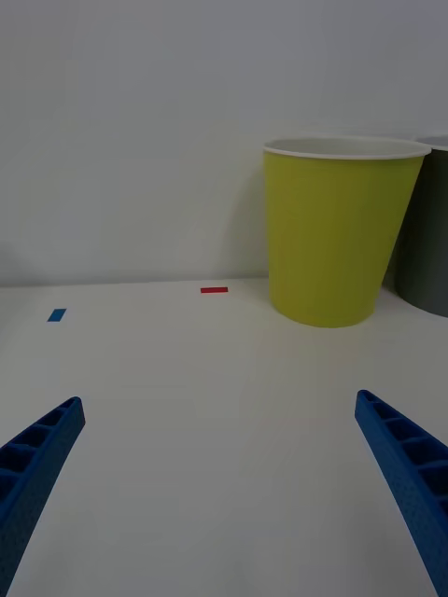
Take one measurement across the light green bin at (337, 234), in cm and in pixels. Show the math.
Real size ~ 27.0 cm
Edges: (347, 138), (347, 326)
Size in the image = 326 - 138 = 188 px
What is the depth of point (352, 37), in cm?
50.2
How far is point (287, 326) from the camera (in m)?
0.503
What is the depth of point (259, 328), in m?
0.499
